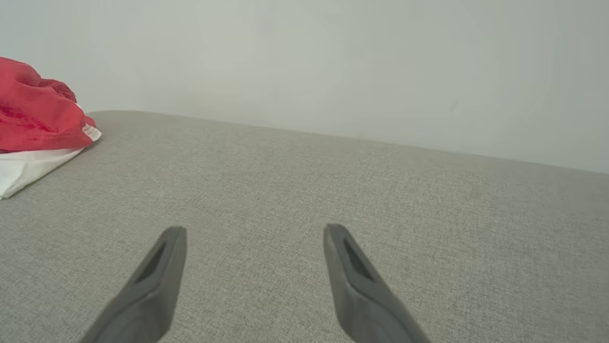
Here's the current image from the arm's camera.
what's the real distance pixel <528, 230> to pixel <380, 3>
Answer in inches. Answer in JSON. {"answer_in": 14.3}
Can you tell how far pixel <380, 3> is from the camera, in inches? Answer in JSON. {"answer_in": 19.6}
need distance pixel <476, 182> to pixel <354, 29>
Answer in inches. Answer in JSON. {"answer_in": 12.0}
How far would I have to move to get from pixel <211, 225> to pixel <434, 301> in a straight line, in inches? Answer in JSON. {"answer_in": 6.5}
